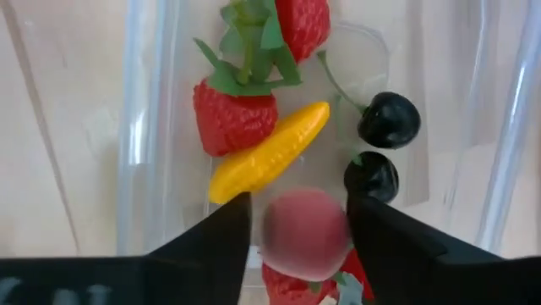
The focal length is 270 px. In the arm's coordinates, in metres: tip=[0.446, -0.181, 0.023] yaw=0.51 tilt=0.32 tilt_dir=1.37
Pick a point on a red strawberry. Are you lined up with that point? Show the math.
Red strawberry: pixel (237, 119)
Spot straight below the gripper: (298, 203)
Error right in the picture ≈ -0.025 m
Error up in the picture ≈ 0.033 m
Picture right, in the arm's axes = (cos(yaw), sin(yaw)) = (cos(0.51), sin(0.51)) = (0.873, 0.488)
Picture up, in the arm's axes = (-sin(yaw), cos(yaw)) = (-0.488, 0.873)
Move = error right × picture right + error up × picture up = -0.025 × (0.873, 0.488) + 0.033 × (-0.488, 0.873) = (-0.038, 0.017) m
Target = tip + move = (0.446, -0.181) + (-0.038, 0.017) = (0.408, -0.164) m
Length of the move = √((-0.038)² + 0.017²) = 0.042 m
Lined up (within 0.02 m)? 0.042 ≥ 0.02, so no
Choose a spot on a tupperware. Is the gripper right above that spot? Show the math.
Tupperware: pixel (444, 51)
Spot straight below the gripper: (298, 203)
Error right in the picture ≈ 0.081 m
Error up in the picture ≈ 0.068 m
Picture right, in the arm's axes = (cos(yaw), sin(yaw)) = (cos(0.51), sin(0.51)) = (0.873, 0.488)
Picture up, in the arm's axes = (-sin(yaw), cos(yaw)) = (-0.488, 0.873)
Move = error right × picture right + error up × picture up = 0.081 × (0.873, 0.488) + 0.068 × (-0.488, 0.873) = (0.038, 0.099) m
Target = tip + move = (0.446, -0.181) + (0.038, 0.099) = (0.484, -0.082) m
Length of the move = √(0.038² + 0.099²) = 0.106 m
Lined up (within 0.02 m)? 0.106 ≥ 0.02, so no
